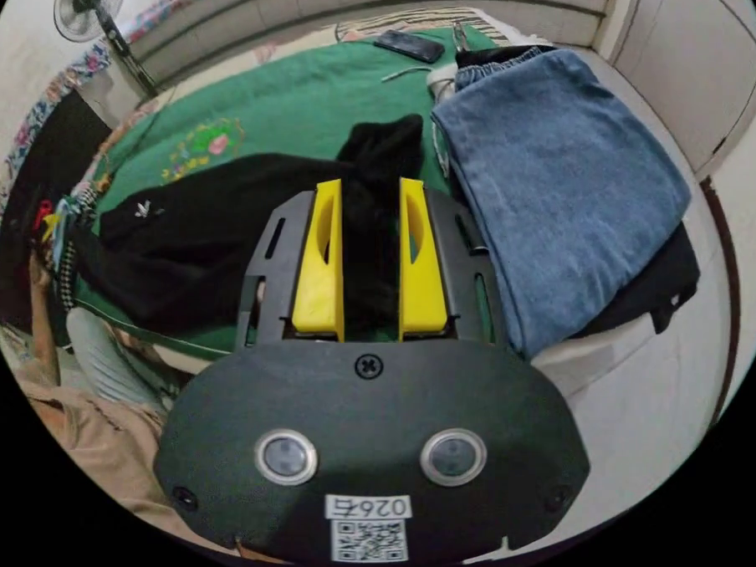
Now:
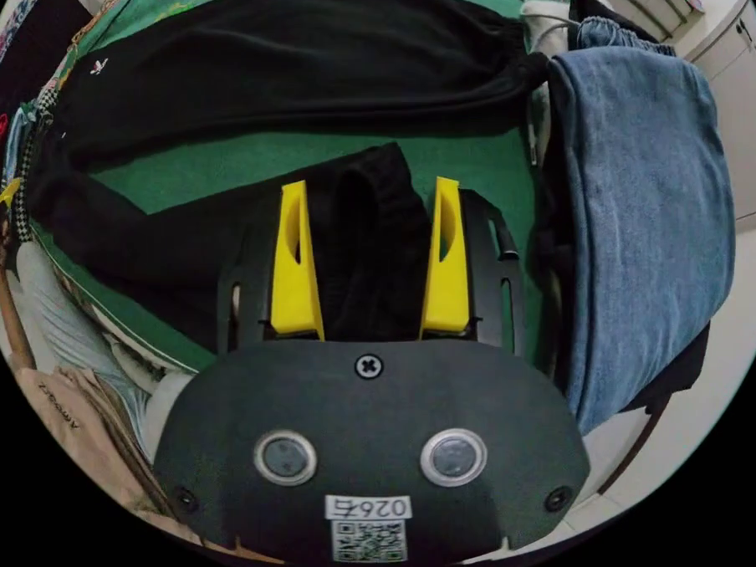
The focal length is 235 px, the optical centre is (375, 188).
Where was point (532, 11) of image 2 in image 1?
[432, 80]
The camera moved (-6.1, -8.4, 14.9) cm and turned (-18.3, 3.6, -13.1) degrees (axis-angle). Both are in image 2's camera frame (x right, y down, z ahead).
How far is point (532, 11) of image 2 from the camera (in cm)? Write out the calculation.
In image 1: (432, 80)
Lens distortion: too large to triangulate
Depth by eye ≈ 22.9 cm
